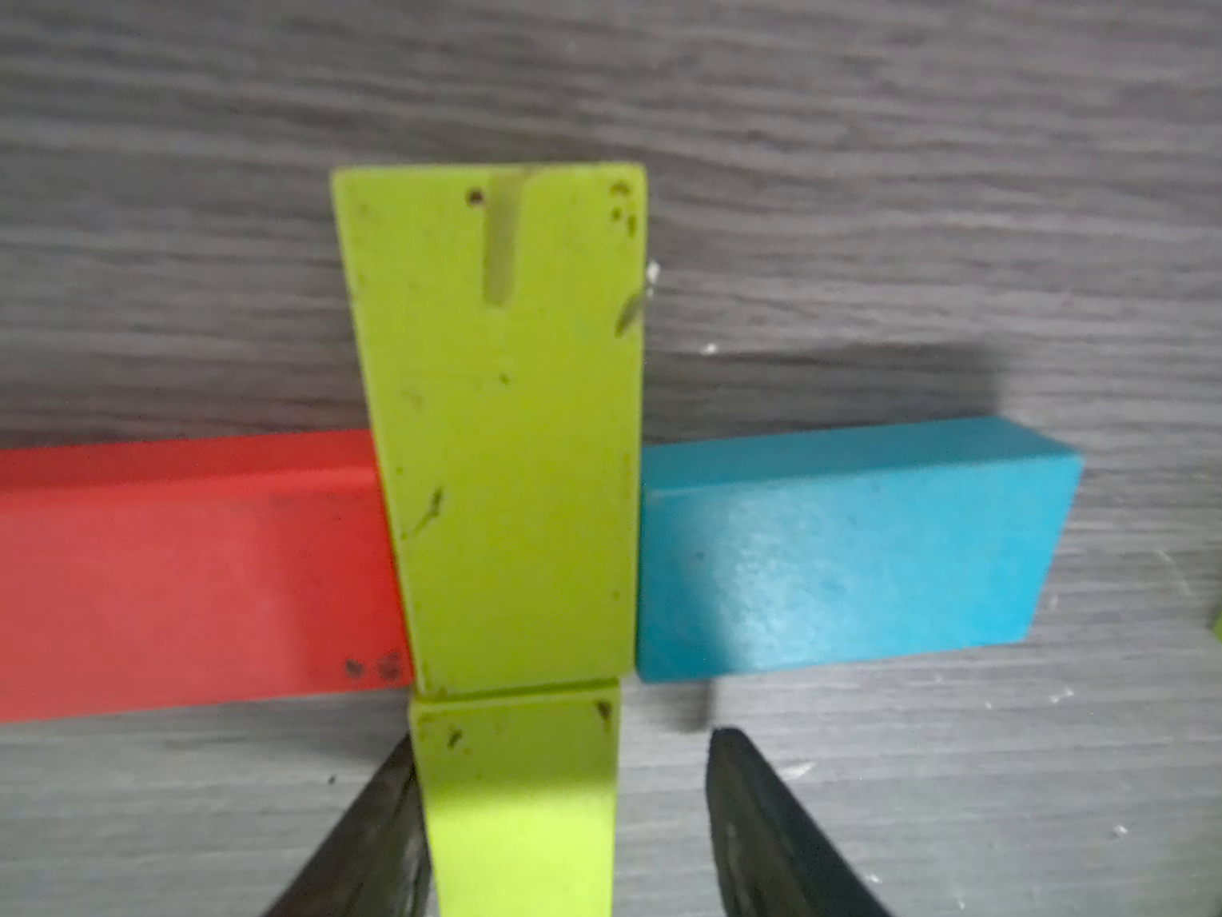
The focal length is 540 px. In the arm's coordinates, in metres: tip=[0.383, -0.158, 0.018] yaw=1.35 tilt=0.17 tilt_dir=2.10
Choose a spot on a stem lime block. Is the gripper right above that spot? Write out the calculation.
Stem lime block: pixel (520, 823)
Where the gripper would land: (563, 765)
Gap right in the image ≈ -0.008 m
Gap up in the image ≈ 0.003 m
Image right, in the arm's axes = (cos(yaw), sin(yaw)) = (cos(1.35), sin(1.35)) = (0.219, 0.976)
Image up, in the arm's axes = (-sin(yaw), cos(yaw)) = (-0.976, 0.219)
Move = gap right × image right + gap up × image up = -0.008 × (0.219, 0.976) + 0.003 × (-0.976, 0.219) = (-0.005, -0.007) m
New position = tip + move = (0.383, -0.158) + (-0.005, -0.007) = (0.378, -0.165) m
Distance to move = √((-0.005)² + (-0.007)²) = 0.009 m
Lined up (within 0.02 m)? 0.009 < 0.02, so yes
